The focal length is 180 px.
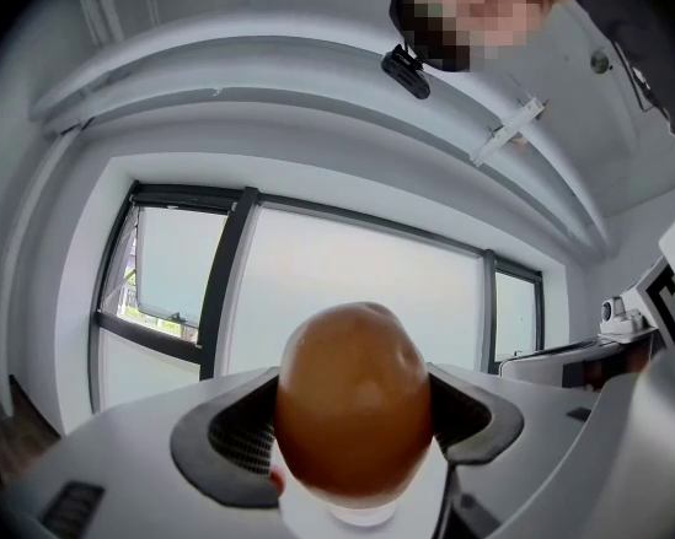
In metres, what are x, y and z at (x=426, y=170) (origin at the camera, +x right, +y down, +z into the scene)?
(0.445, -0.520, 0.830)

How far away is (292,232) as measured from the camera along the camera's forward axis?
39.24 inches

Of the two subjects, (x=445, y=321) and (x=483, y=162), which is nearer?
(x=483, y=162)

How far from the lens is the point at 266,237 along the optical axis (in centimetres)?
96.6

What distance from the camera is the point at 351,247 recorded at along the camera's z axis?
1.038 m

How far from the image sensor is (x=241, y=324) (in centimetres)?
85.3

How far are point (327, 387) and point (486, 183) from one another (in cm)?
129.1

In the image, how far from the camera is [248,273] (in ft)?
2.992

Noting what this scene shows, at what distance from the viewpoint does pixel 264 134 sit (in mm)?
722

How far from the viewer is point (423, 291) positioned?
106.2 cm

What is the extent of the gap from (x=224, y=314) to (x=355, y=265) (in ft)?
2.313

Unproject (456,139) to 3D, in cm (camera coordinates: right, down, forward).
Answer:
(51.1, -58.6, 62.9)

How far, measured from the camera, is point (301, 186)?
862mm

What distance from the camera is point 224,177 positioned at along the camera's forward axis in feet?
2.739

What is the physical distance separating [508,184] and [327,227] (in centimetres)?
111.0

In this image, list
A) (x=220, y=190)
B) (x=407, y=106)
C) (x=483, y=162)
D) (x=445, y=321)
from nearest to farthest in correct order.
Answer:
(x=407, y=106) < (x=483, y=162) < (x=220, y=190) < (x=445, y=321)

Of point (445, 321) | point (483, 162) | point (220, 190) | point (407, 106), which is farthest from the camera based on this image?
point (445, 321)

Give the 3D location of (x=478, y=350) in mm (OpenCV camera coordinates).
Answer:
(993, 578, 1033)

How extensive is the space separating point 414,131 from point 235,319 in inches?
48.36

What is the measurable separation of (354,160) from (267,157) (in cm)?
37.4

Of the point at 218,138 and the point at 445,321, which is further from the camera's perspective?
the point at 445,321

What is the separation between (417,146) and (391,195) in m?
0.291
